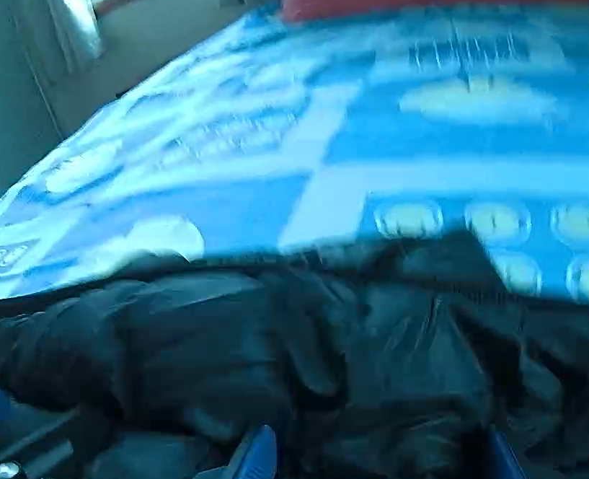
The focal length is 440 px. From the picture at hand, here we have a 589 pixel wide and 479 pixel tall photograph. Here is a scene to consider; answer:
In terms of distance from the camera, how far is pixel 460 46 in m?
0.549

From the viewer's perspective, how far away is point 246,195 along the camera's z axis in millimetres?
327

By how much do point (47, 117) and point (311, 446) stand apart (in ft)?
8.280

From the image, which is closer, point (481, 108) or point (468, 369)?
point (468, 369)

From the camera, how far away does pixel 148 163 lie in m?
0.462

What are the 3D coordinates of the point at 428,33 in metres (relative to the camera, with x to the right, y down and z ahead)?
(0.199, -0.346, 0.651)

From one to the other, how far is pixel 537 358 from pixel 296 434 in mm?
77

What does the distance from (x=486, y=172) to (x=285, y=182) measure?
0.463 ft

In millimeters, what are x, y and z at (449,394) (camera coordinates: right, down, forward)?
(41, 42, 109)

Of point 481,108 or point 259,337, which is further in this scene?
point 481,108

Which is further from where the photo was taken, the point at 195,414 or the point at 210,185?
the point at 210,185

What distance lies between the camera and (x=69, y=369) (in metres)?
0.146

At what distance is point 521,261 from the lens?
199 mm

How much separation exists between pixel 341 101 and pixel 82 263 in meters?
0.291

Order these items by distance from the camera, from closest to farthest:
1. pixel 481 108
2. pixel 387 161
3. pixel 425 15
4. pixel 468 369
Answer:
pixel 468 369
pixel 387 161
pixel 481 108
pixel 425 15

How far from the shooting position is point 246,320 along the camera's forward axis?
13.4 cm

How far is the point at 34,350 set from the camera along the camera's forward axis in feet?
0.508

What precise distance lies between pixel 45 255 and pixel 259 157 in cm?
21.4

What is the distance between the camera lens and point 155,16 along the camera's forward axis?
1660 millimetres

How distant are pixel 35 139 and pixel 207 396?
7.964 ft

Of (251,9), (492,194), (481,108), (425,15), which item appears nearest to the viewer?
(492,194)

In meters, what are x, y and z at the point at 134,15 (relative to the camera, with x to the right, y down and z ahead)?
(-0.733, -0.993, 1.682)

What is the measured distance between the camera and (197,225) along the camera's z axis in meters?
0.313
